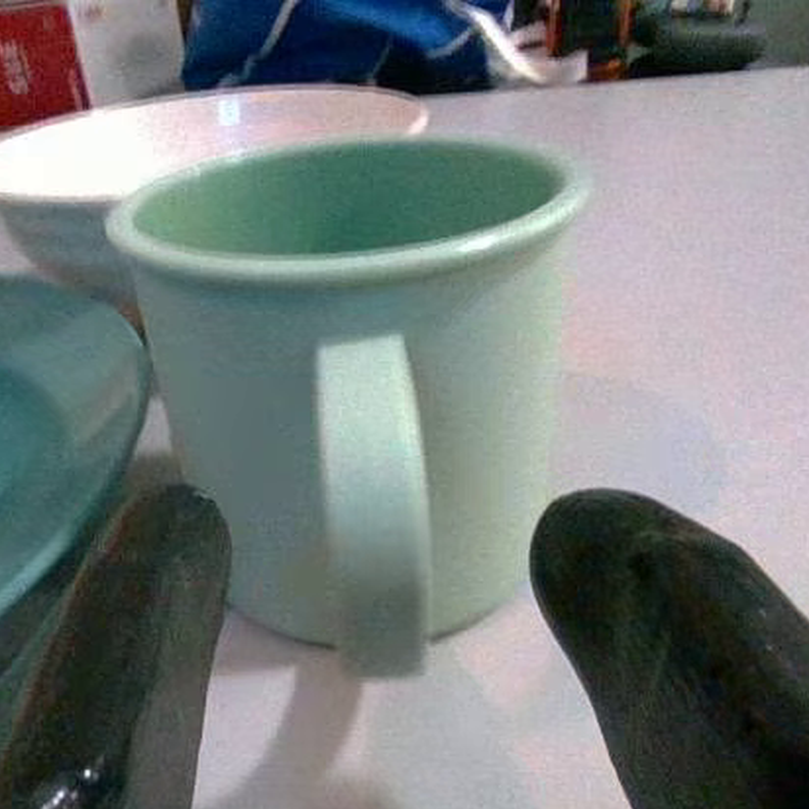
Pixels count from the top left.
[request] Which thirds line would the white bowl at (x=53, y=175) have to cross the centre of the frame to reach: left or right?
[reply] right
[request] Trimming one side off the image so that the white bowl at (x=53, y=175) is cut out, which side goes, the right or left?
[reply] left
